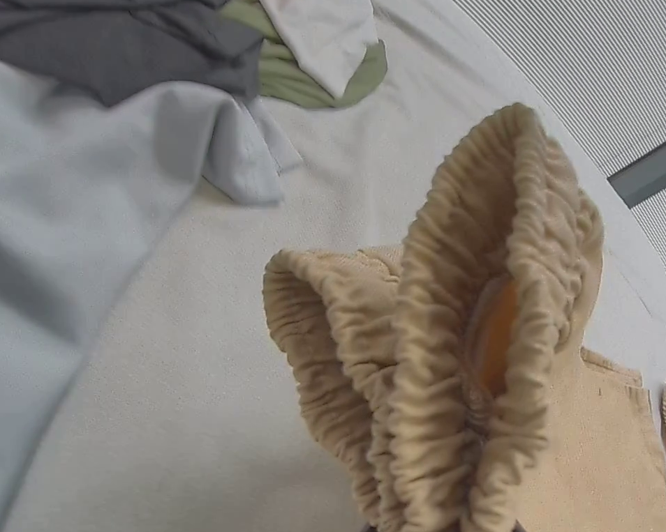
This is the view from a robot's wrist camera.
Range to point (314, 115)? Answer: about 24.9 cm
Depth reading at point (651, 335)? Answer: about 48.7 cm
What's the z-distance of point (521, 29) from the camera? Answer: about 91.1 cm
